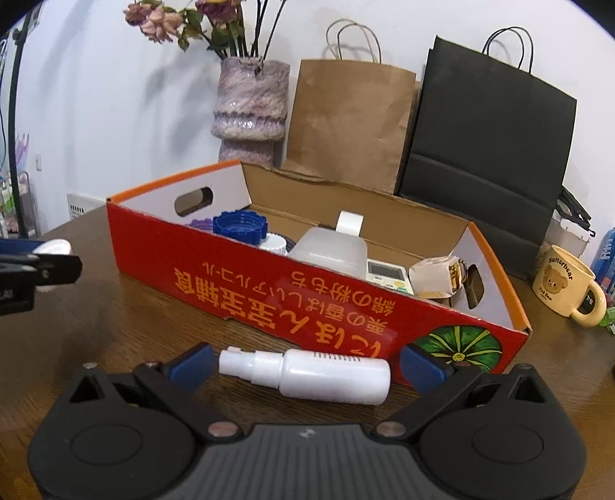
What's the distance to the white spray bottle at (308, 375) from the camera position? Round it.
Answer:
15 cm.
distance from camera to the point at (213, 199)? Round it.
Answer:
33 cm.
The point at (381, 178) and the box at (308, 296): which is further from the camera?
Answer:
The point at (381, 178).
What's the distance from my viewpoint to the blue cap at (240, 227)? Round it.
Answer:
27 cm.
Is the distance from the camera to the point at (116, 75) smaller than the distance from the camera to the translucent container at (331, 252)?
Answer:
No.
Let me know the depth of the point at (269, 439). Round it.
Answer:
5 cm.
